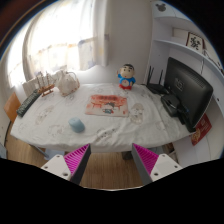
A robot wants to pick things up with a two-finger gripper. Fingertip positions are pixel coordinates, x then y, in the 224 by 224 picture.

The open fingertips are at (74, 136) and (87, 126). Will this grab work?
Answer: No

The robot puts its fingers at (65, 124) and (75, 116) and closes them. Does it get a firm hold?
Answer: No

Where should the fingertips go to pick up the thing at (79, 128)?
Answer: [[70, 129], [81, 120]]

